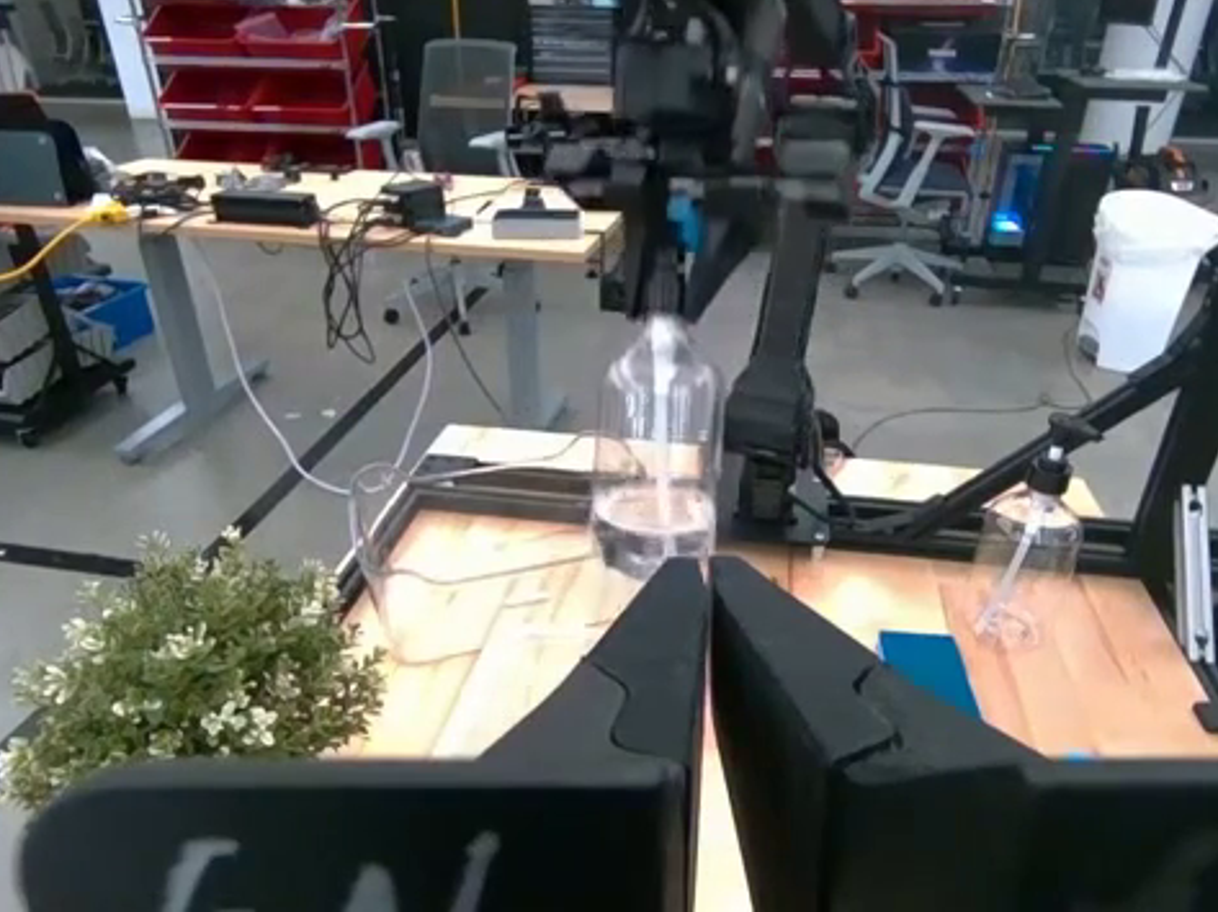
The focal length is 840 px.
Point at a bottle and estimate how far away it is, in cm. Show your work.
Pixel: (663, 385)
Edge pixels: (598, 443), (719, 450)
Span in the image = sqrt((719 - 598)^2 + (450 - 443)^2) = 121 px
Actual span: about 6.8 cm
Depth = focal length * actual span / span in the image = 840 * 6.8 / 121 = 47.2 cm
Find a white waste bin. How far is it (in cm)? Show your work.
Pixel: (1154, 230)
Edge pixels: (1092, 360), (1174, 196)
Span in the image = sqrt((1174 - 1092)^2 + (360 - 196)^2) = 183 px
Actual span: about 65.1 cm
Depth = focal length * actual span / span in the image = 840 * 65.1 / 183 = 298.8 cm
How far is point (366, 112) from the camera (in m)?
4.46
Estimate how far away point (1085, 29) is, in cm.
350.8
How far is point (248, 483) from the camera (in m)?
2.52
